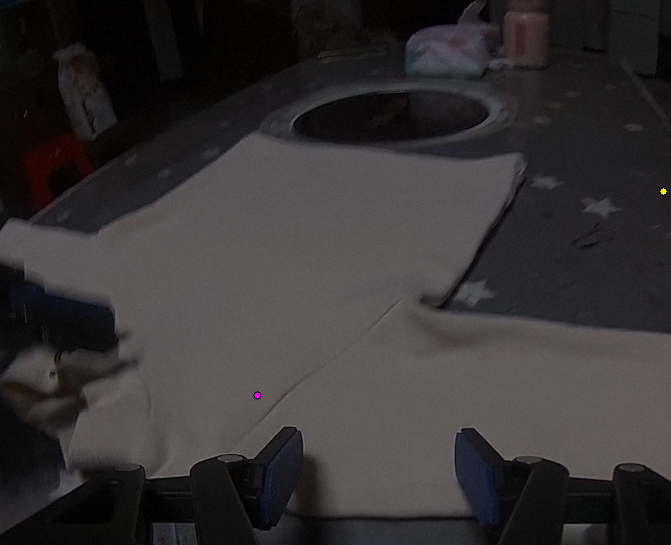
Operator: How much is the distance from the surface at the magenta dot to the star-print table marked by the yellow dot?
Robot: 13.8 inches
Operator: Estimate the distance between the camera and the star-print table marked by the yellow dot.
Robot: 12.5 inches
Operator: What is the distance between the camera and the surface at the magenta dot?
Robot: 7.8 inches
